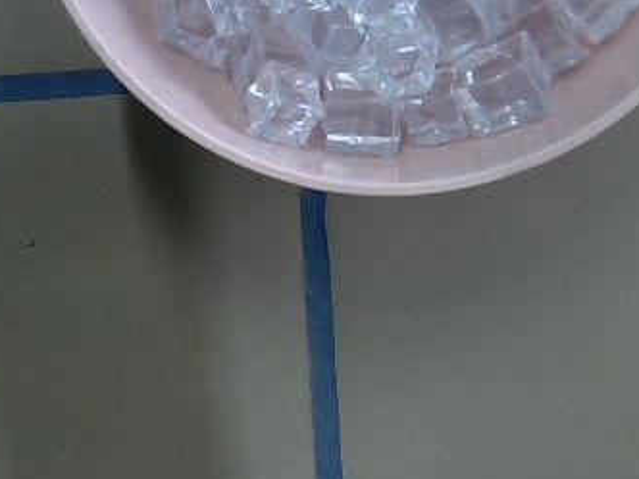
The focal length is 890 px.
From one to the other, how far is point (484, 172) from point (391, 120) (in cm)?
4.7

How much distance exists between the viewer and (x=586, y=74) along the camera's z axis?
0.901ft

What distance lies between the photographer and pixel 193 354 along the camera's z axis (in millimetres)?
343

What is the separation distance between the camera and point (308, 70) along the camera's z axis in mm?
278

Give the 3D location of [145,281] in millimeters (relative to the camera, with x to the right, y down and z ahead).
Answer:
(-67, 16, 342)

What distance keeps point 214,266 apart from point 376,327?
6.6 centimetres

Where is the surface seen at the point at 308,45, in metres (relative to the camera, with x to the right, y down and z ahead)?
(-0.003, -0.061, 0.277)

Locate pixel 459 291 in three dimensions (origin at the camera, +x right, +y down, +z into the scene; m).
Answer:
(0.053, 0.020, 0.341)

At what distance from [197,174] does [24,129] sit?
0.069 meters

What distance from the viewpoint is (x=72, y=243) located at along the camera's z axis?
13.42 inches

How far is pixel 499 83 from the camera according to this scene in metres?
0.280

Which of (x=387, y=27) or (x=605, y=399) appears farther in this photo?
(x=605, y=399)

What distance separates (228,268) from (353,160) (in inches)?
3.49

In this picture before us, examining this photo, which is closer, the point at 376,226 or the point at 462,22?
the point at 462,22

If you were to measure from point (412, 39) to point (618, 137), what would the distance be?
0.347 ft

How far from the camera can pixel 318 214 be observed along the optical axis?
33.9 centimetres

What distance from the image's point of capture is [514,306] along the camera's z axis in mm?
341

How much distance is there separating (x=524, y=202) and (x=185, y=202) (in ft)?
0.421

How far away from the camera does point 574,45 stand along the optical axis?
28.0 cm

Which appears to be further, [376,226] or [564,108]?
[376,226]

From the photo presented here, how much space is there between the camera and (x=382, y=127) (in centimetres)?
28.1
